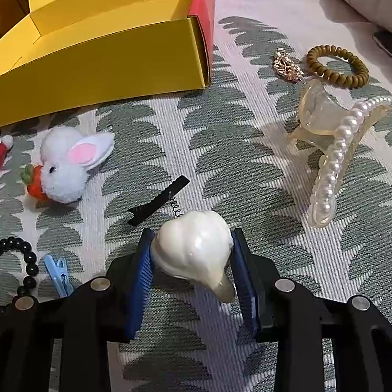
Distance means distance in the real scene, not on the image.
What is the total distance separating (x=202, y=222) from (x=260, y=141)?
7.9cm

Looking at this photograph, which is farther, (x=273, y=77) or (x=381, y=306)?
(x=273, y=77)

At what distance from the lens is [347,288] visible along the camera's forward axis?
0.370ft

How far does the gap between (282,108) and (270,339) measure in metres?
0.146

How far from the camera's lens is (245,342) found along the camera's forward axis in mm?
114

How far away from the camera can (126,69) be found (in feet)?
0.510

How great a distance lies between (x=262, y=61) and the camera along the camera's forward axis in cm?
18.5

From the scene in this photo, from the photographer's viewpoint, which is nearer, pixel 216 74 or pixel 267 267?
pixel 267 267

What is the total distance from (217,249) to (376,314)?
0.064m

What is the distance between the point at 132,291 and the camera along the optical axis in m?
0.077

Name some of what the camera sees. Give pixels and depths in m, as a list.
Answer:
- yellow box [95, 77]: 0.162 m
- white shell-shaped clip [193, 244]: 0.097 m

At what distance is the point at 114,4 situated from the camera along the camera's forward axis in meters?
0.307

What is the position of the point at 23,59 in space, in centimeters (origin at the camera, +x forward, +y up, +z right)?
(30.6, 21.0, -27.7)

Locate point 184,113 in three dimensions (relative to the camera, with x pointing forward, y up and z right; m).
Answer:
(0.170, 0.056, -0.008)

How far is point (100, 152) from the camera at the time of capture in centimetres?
15.3

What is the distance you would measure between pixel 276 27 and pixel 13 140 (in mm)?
295

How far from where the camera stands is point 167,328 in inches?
4.90
